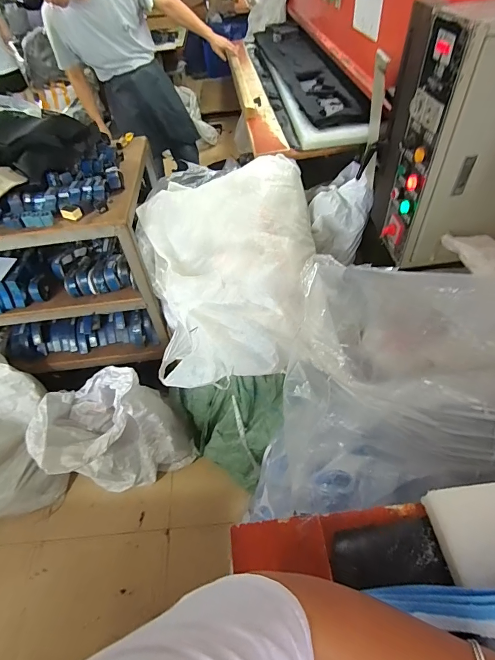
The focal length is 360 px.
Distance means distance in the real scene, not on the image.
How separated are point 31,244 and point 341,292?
2.803 feet

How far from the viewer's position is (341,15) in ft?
4.071

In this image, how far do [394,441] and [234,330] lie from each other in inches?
19.65

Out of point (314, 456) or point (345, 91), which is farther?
point (345, 91)

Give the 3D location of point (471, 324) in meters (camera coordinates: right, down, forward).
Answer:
(0.345, -0.009, 0.558)

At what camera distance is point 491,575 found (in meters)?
0.378

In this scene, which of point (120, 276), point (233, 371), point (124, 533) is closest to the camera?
point (233, 371)

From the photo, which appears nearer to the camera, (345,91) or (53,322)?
(345,91)

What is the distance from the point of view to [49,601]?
1.257 metres

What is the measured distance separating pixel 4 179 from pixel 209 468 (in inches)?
49.37

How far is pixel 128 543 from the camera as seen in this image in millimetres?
1360

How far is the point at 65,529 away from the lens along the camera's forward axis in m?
1.411

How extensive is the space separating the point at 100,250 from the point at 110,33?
984 millimetres

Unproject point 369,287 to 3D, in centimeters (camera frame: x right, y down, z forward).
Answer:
(25.4, -8.9, 75.1)

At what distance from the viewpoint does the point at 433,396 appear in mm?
558

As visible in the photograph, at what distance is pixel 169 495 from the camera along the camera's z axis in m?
1.450

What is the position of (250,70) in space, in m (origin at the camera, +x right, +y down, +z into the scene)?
(0.012, -1.161, 1.588)

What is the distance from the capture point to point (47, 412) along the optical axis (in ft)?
4.156

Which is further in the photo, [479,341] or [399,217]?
[399,217]

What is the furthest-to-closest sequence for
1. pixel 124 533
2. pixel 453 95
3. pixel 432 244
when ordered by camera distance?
pixel 124 533
pixel 432 244
pixel 453 95

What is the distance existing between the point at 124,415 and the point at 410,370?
0.870 m

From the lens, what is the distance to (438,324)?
61.2 cm

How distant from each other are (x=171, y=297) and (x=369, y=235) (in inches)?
28.05
